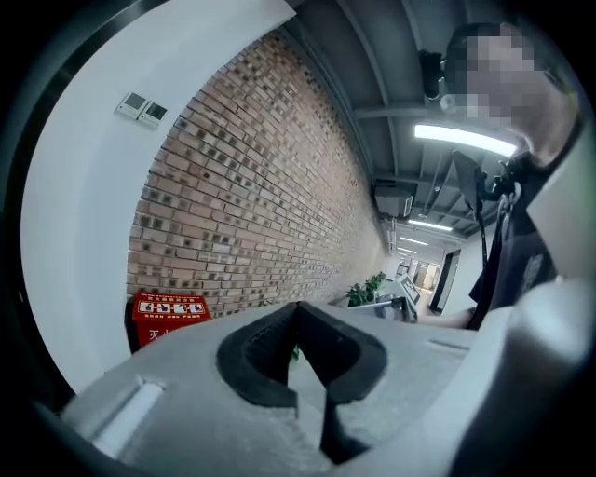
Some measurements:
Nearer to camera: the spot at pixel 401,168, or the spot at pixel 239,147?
the spot at pixel 239,147

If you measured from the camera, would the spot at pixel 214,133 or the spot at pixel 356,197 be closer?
the spot at pixel 214,133

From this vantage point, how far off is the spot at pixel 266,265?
110.4 cm

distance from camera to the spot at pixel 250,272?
99.2 cm

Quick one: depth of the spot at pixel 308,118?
102.9 cm

